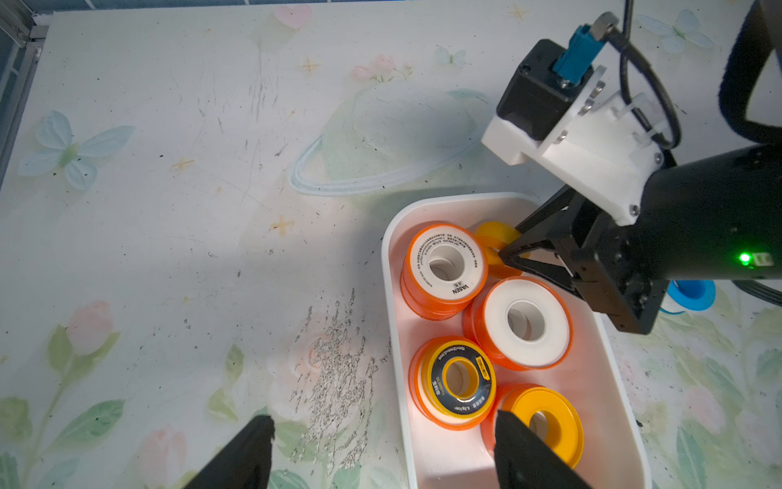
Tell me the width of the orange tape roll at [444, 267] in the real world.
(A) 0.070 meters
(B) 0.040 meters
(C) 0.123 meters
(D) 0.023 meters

(A)

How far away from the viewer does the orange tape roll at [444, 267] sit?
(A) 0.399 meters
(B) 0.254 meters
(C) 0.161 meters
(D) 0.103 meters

(B)

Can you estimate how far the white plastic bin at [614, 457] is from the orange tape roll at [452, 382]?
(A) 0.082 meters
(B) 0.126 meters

(B)

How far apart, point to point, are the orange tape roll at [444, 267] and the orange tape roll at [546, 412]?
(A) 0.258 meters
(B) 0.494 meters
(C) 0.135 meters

(C)

